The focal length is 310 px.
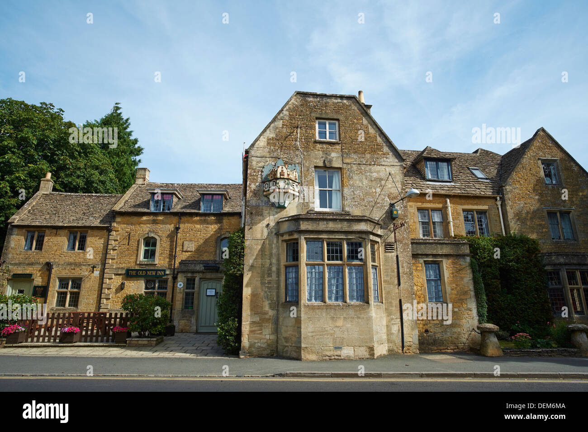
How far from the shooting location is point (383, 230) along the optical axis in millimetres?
13594

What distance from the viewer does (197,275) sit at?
20.3 metres

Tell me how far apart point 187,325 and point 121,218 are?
908 centimetres

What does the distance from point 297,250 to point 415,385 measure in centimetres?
619

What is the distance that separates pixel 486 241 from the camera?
16328mm

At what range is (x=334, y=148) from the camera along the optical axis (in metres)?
14.3

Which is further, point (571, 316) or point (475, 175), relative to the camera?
point (475, 175)

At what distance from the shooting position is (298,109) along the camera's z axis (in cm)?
1457

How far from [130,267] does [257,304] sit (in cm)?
1299

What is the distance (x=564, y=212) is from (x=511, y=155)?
194 inches

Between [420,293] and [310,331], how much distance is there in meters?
5.85

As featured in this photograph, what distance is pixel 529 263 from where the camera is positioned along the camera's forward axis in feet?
54.2

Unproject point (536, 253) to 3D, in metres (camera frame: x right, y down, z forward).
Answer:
(13.31, 2.05, 16.84)

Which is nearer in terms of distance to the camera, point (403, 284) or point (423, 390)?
point (423, 390)

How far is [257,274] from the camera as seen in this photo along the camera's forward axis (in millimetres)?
12562

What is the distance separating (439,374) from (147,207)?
20787mm

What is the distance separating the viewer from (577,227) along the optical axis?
733 inches

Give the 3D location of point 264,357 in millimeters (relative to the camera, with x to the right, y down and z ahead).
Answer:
(-1133, 5425, 11727)

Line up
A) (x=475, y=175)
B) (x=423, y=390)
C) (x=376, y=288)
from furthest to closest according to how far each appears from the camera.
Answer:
(x=475, y=175), (x=376, y=288), (x=423, y=390)

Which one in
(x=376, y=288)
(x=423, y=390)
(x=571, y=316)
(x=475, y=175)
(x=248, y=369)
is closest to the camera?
(x=423, y=390)

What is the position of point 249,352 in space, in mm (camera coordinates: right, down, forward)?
(-1732, 5318, 11914)

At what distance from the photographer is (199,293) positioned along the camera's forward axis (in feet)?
65.5

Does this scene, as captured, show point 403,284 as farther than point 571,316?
No
